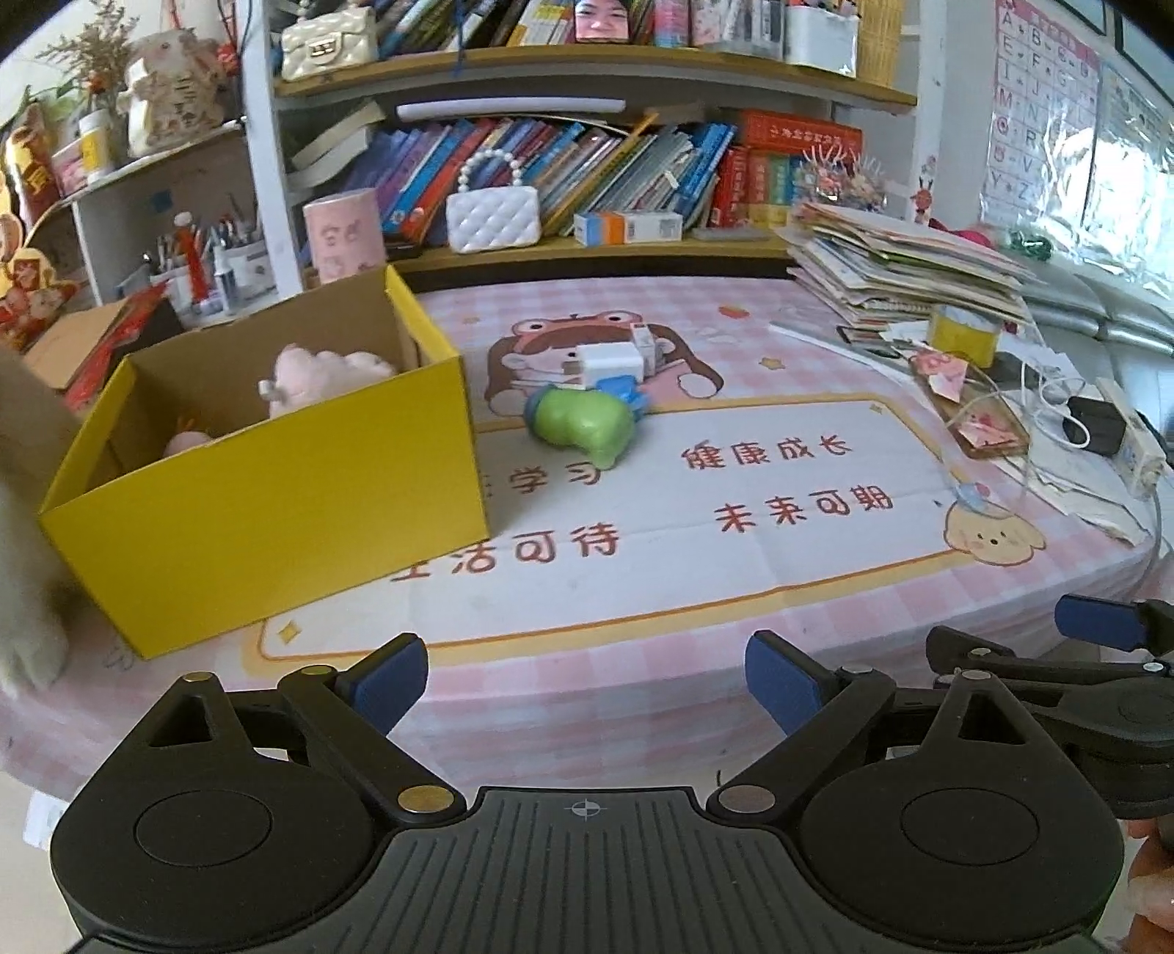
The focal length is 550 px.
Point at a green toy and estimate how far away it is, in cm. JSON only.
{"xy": [596, 422], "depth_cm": 36.5}
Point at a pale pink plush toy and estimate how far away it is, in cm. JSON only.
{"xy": [307, 379], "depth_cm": 34.7}
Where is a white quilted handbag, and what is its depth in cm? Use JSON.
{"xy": [499, 216], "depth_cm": 66.5}
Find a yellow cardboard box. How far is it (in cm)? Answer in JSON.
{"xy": [299, 508], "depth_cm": 24.9}
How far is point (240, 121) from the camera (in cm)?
46.7
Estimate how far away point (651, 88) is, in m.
0.669
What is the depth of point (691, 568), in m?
0.312
